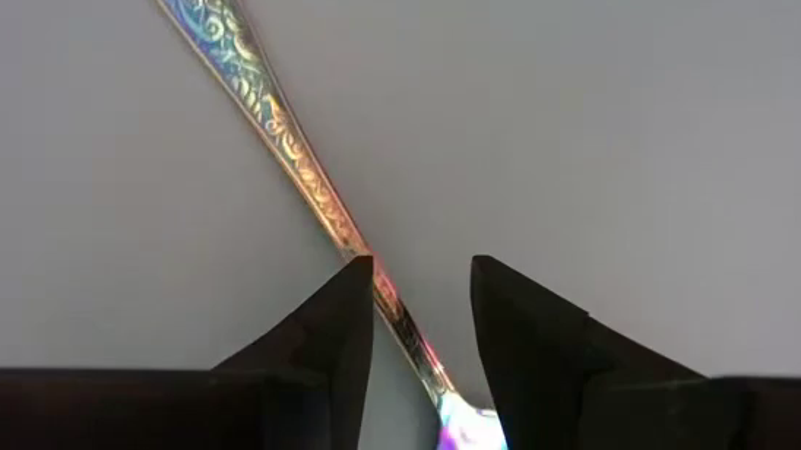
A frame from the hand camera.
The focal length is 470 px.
How big is the gap between the gripper tips and the iridescent fork seen at column 288, row 157? No need to be exact. Answer: About 4 centimeters.
